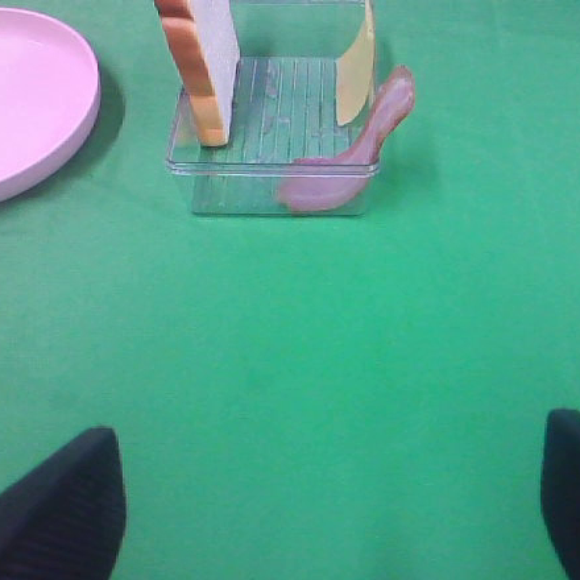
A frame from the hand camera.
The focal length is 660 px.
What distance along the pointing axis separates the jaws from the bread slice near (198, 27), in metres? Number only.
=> 0.33
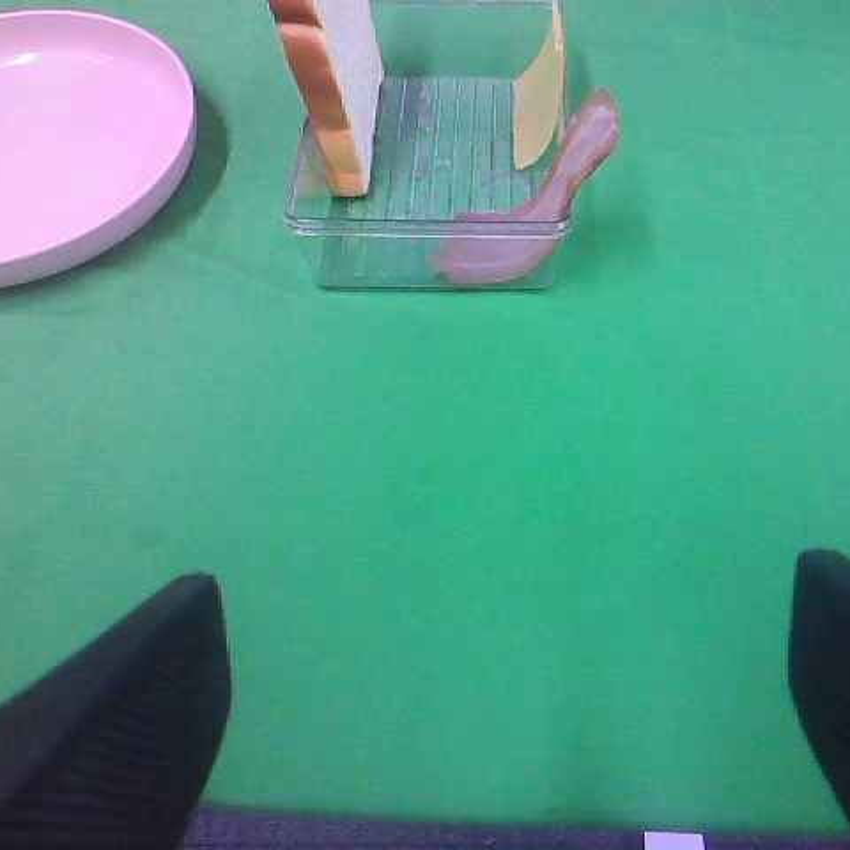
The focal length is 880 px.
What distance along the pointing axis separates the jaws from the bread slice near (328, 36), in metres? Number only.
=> 0.33
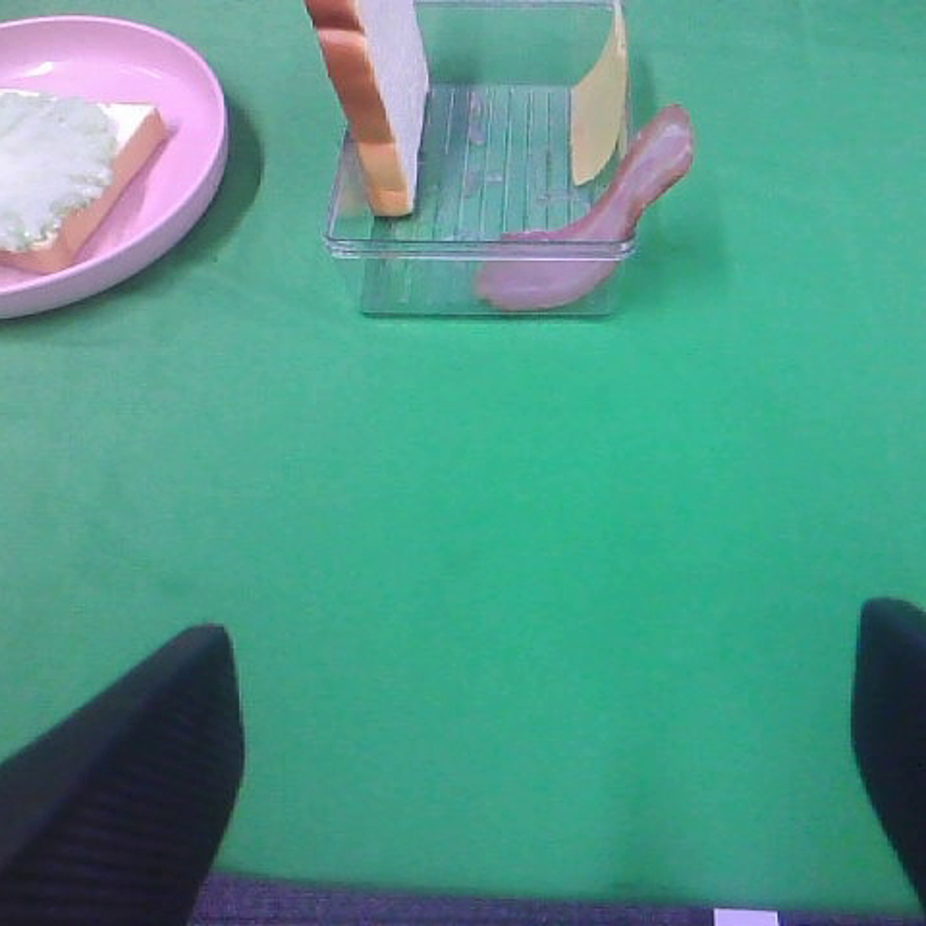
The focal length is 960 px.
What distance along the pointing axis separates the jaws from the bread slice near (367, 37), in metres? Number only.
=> 0.33
